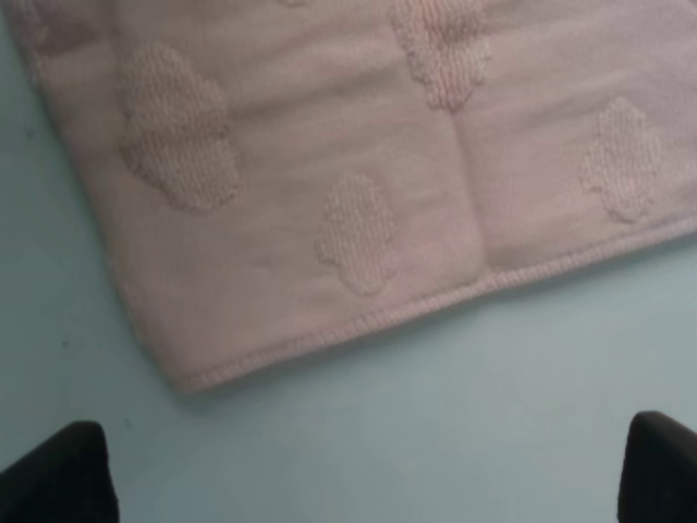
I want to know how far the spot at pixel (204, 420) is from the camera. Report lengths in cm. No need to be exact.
Looks like 23 cm.
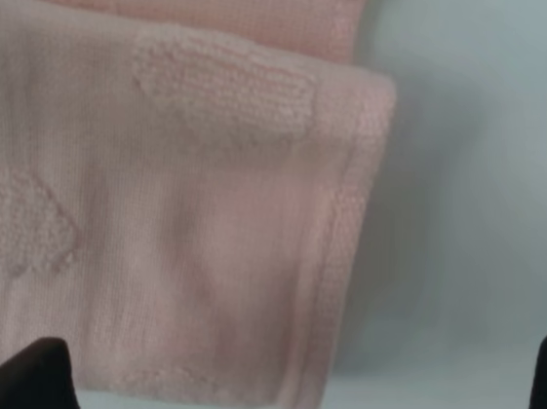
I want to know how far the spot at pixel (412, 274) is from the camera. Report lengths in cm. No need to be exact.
Looks like 17 cm.
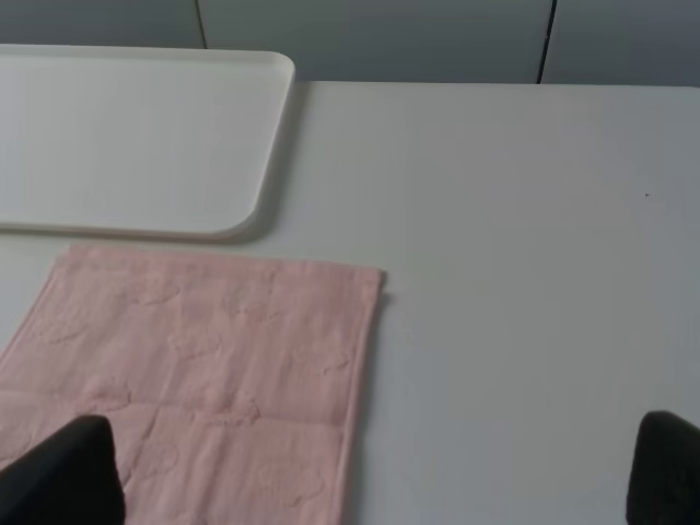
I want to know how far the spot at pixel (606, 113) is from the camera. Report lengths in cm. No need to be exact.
Looks like 58 cm.
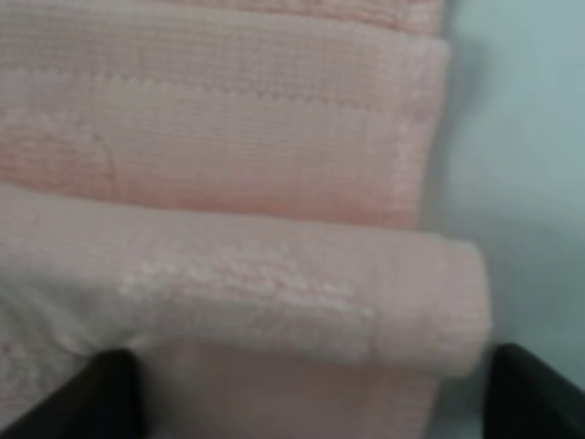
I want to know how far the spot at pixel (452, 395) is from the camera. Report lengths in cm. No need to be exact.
Looks like 12 cm.
